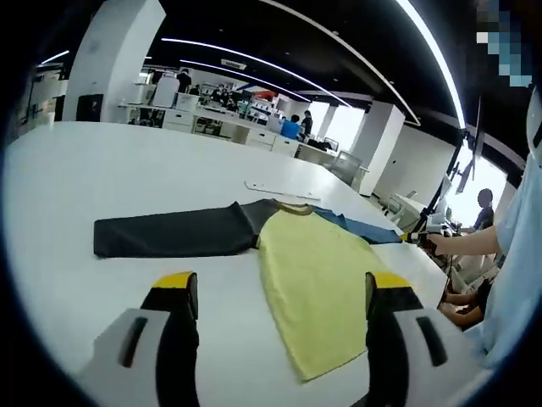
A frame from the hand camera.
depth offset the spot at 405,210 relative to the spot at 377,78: -2.1 ft
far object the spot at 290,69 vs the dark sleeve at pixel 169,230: the spot at 290,69
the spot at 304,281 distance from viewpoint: 0.9 ft
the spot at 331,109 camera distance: 19.4 ft
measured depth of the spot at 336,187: 3.1 ft
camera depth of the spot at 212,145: 2.7 ft
